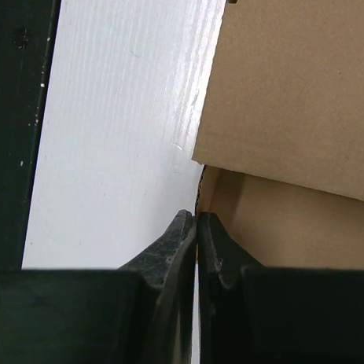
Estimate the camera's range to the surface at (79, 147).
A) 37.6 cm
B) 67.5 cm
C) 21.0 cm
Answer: C) 21.0 cm
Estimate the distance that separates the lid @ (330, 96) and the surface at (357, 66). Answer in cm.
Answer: 1.5 cm
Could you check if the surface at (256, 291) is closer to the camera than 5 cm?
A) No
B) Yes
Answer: B) Yes
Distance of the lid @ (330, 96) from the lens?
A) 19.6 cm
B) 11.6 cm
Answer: B) 11.6 cm
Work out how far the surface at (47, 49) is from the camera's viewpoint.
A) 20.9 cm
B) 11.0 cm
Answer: A) 20.9 cm
